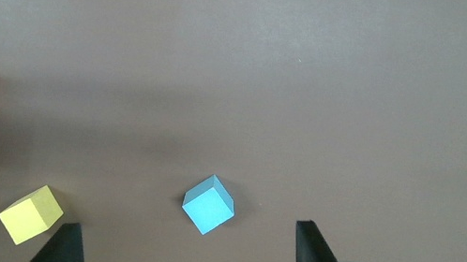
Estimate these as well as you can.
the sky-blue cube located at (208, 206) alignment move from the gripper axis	0.6 centimeters to the right / 16.7 centimeters down
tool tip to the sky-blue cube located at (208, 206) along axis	39.6 centimeters
